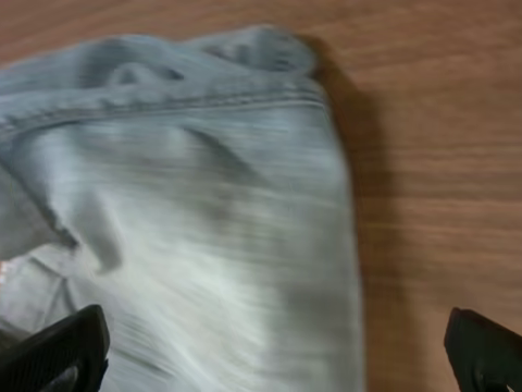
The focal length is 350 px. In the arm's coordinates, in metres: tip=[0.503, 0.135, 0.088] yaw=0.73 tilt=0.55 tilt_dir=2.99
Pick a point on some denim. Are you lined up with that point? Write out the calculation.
Denim: pixel (144, 173)
Spot straight below the gripper: (333, 278)
Error right in the picture ≈ -0.078 m
Error up in the picture ≈ 0.043 m
Picture right, in the arm's axes = (cos(yaw), sin(yaw)) = (cos(0.73), sin(0.73)) = (0.745, 0.667)
Picture up, in the arm's axes = (-sin(yaw), cos(yaw)) = (-0.667, 0.745)
Move = error right · picture right + error up · picture up = -0.078 · (0.745, 0.667) + 0.043 · (-0.667, 0.745) = (-0.087, -0.020) m
New position = tip + move = (0.503, 0.135) + (-0.087, -0.020) = (0.416, 0.115) m
Distance to move = √((-0.087)² + (-0.020)²) = 0.089 m
Lined up (within 0.02 m)? 0.089 ≥ 0.02, so no
